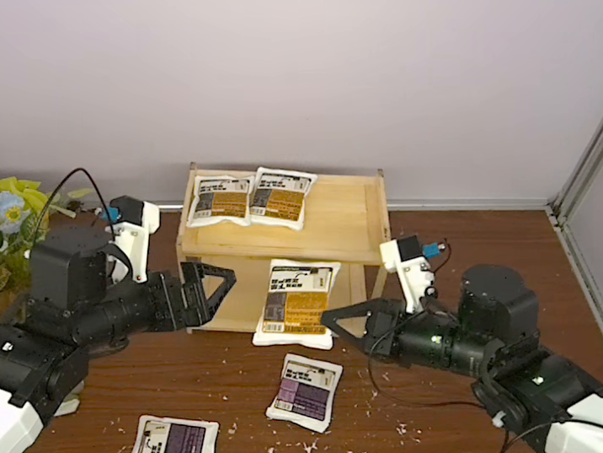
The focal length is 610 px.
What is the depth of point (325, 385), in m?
0.974
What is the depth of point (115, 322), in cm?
60.5
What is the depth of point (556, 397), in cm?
54.9
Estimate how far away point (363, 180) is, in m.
0.984
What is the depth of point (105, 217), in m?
0.631
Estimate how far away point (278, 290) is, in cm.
77.2
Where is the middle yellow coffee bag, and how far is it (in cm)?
(279, 196), 93.0 cm
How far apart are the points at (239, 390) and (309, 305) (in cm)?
29.6
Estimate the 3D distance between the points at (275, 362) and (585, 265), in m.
0.678
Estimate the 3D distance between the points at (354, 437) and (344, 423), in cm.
2.7
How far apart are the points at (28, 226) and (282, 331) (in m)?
0.406
